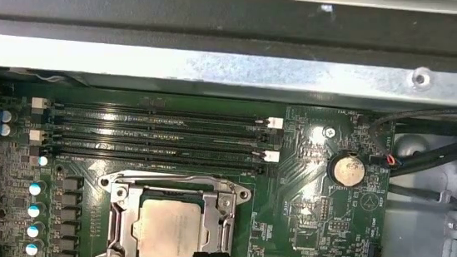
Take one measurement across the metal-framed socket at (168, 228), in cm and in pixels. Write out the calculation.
True size ≈ 8.3 cm
Endpoints: (109, 224), (232, 233)
Size in pixels = √((232 - 109)² + (233 - 224)²) = 123 px
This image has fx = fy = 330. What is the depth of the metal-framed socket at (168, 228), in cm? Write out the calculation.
Distance from the camera = focal length × true size / size in pixels = 330 × 8.3 / 123 = 22.3 cm
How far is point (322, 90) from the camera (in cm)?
7.1
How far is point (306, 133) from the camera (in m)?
0.22
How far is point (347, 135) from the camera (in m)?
0.22
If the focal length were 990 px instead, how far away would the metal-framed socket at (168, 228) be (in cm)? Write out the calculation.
Distance from the camera = focal length × true size / size in pixels = 990 × 8.3 / 123 = 66.8 cm
